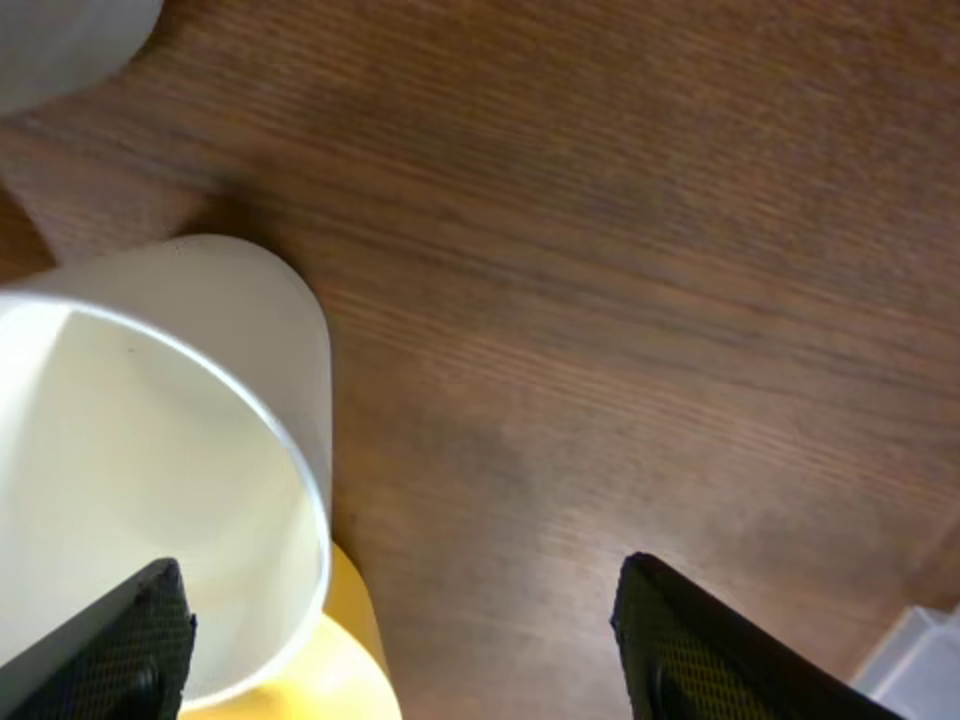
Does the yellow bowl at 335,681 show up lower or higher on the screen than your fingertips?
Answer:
The yellow bowl at 335,681 is lower in the frame.
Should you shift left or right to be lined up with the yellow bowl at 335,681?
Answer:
For the yellow bowl at 335,681, it's left.
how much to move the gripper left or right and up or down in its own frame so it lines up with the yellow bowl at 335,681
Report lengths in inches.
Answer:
You'd move 0.9 in left and 4.1 in down.
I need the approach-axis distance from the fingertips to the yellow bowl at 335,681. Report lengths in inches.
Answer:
2.6 in from the fingertips.
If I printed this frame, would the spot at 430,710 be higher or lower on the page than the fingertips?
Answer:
The spot at 430,710 is lower in the frame.
